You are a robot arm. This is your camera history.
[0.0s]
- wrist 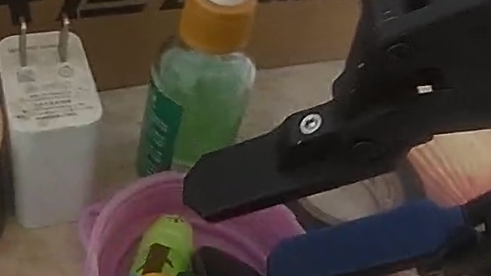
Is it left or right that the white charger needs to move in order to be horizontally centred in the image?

right

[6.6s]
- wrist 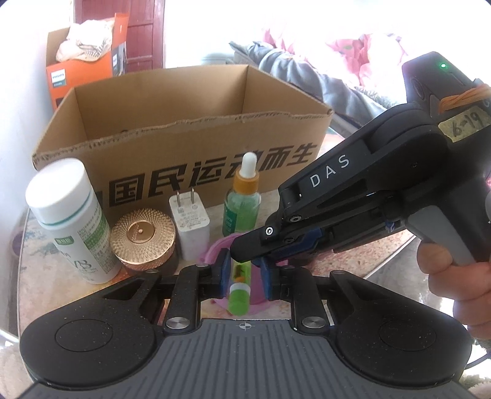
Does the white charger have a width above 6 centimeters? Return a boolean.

false

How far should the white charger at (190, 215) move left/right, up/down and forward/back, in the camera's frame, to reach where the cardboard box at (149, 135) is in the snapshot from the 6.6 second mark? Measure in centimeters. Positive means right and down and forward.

-2.6, -5.9, -2.7

